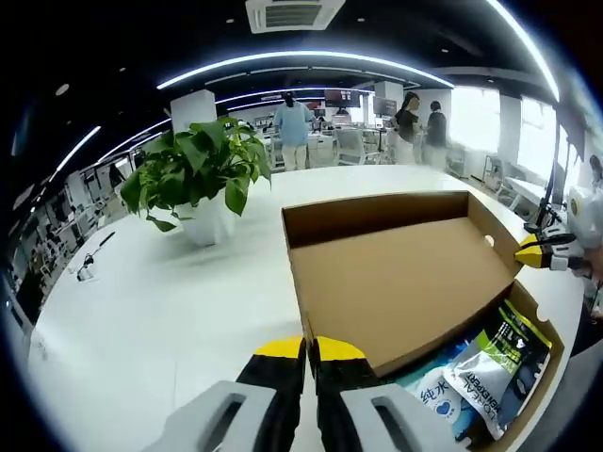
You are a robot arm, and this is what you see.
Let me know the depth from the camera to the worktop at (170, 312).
28.1cm.

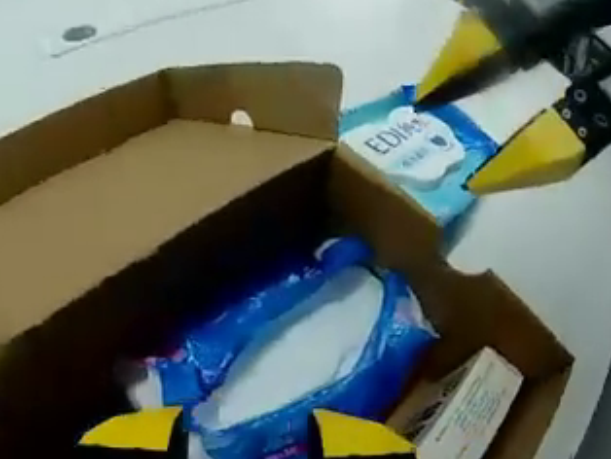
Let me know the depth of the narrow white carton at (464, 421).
14.8cm.

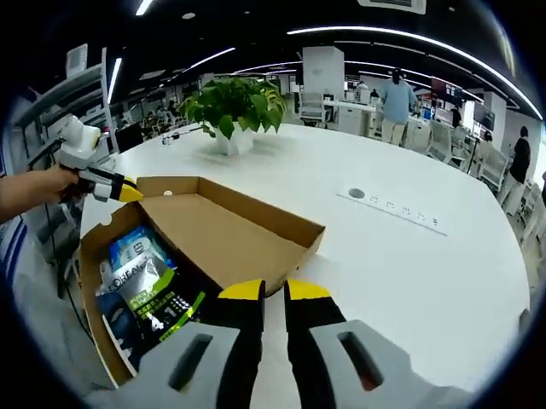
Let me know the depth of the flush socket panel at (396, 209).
33.5cm.

